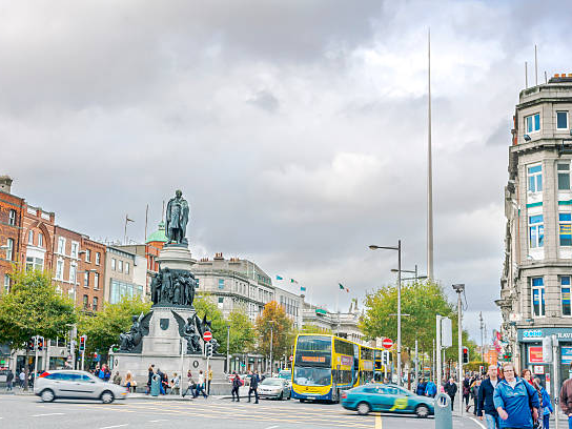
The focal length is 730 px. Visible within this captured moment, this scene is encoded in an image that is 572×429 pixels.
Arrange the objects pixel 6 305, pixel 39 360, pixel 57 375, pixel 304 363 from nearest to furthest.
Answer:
pixel 57 375 → pixel 304 363 → pixel 6 305 → pixel 39 360

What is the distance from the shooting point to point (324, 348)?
4148cm

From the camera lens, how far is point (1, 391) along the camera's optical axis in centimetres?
4515

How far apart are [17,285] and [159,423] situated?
1414 inches

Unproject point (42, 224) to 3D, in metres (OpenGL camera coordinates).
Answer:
(-24.07, -0.99, -71.86)

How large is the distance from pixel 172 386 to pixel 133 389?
2.31m

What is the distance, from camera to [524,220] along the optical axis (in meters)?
47.7

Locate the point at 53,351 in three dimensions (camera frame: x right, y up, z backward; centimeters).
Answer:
(-2175, -1281, -6788)

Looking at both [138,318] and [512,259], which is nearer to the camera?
[138,318]

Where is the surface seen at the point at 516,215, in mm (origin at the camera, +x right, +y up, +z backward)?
(17725, -41, -56041)

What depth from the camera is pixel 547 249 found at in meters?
45.3

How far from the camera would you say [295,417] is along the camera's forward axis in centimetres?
2736

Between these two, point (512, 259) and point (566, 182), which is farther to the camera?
point (512, 259)

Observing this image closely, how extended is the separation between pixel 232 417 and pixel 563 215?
28450 millimetres

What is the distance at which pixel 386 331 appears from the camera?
2731 inches

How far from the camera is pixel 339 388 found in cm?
4252

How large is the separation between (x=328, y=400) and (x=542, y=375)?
47.0ft

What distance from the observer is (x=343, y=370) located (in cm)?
4349

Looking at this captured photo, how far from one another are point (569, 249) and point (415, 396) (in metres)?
17.8

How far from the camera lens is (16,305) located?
2078 inches

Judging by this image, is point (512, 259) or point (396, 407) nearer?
point (396, 407)

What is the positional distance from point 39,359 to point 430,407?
4957cm

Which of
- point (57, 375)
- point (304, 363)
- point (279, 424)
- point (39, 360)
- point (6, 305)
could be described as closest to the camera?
point (279, 424)
